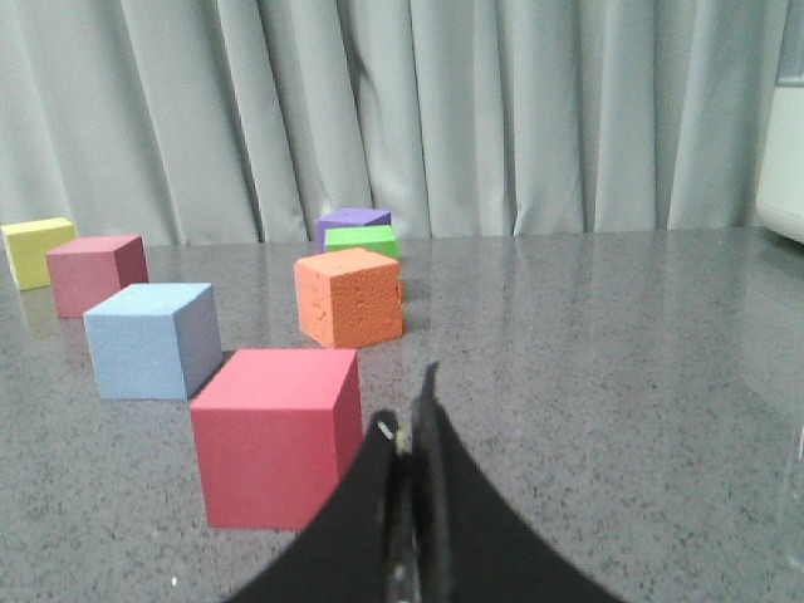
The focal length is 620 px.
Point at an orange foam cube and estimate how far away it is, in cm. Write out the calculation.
Position in the image: (349, 288)
Opposite edges: (298, 303), (401, 292)
Size in the image = sqrt((401 - 298)^2 + (303 - 292)^2) = 104 px
Actual size: about 8.2 cm
Depth = focal length * actual size / size in the image = 620 * 8.2 / 104 = 48.9 cm
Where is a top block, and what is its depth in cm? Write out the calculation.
Position in the image: (27, 239)
Opposite edges: (36, 221), (46, 286)
Size in the image = sqrt((46 - 36)^2 + (286 - 221)^2) = 66 px
Actual size: about 6.8 cm
Depth = focal length * actual size / size in the image = 620 * 6.8 / 66 = 63.9 cm
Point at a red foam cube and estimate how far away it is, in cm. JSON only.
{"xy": [278, 423], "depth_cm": 25.9}
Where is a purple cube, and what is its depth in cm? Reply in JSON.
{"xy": [349, 216], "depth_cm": 64.1}
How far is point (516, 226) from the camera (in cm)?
77.9
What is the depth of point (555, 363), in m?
0.421
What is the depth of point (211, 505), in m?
0.275
